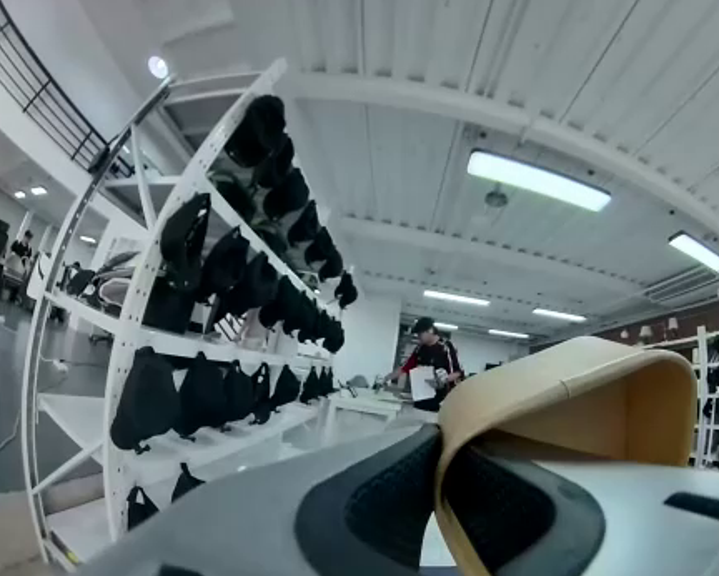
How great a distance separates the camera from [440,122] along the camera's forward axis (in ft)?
5.604

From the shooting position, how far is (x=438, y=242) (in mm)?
3200

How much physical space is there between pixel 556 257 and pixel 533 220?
99.5 cm

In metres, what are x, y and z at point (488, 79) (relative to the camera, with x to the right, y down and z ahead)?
(0.741, -1.403, 1.244)

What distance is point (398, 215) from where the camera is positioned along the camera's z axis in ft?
10.187

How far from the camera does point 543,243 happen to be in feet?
8.736

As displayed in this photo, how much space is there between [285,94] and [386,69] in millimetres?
724

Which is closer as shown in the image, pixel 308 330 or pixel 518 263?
pixel 308 330

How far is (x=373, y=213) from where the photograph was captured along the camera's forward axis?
126.25 inches

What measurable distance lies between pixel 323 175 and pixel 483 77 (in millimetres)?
1764

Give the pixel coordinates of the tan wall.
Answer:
(591,407)

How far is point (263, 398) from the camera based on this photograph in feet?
3.688

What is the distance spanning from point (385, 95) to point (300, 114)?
746 mm

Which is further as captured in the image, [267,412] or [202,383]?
[267,412]

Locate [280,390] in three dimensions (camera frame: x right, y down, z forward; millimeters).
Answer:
(-425, 518, 1280)

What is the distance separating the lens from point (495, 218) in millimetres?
2559

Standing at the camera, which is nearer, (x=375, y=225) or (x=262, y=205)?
(x=262, y=205)

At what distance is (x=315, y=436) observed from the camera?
215.5 centimetres
